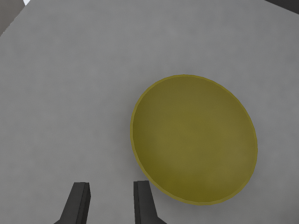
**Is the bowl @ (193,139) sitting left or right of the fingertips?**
right

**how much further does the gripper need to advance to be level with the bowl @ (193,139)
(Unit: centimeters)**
10 cm

